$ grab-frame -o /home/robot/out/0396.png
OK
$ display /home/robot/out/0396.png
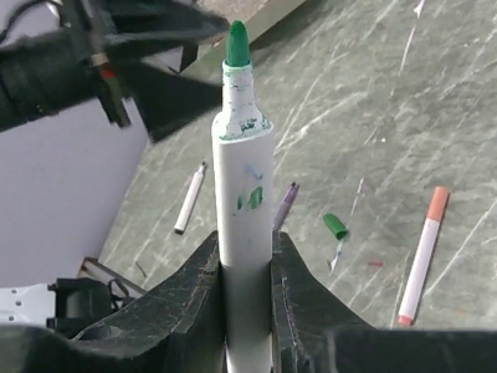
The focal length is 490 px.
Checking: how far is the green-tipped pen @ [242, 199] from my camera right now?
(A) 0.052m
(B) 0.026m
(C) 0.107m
C
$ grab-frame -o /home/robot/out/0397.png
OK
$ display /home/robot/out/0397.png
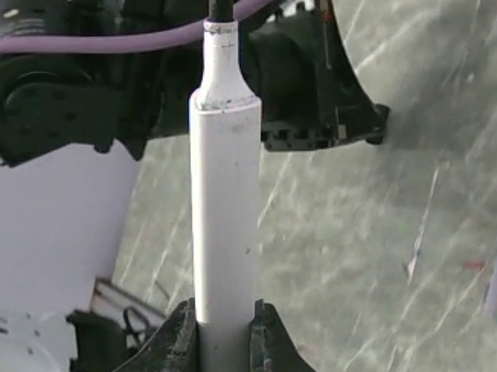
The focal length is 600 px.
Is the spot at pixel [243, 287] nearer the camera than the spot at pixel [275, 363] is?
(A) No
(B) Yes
A
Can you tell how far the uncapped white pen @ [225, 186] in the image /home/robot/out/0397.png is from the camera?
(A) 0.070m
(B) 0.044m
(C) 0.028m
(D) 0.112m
D
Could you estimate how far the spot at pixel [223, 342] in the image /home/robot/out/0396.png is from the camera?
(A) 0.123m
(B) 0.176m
A
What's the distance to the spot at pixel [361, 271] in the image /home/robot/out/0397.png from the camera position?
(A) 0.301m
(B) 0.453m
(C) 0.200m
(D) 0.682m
B
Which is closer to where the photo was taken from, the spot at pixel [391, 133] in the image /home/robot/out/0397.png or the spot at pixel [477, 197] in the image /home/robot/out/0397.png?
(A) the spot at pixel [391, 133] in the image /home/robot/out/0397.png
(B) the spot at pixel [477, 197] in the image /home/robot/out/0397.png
B
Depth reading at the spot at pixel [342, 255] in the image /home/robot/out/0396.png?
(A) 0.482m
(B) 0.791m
A
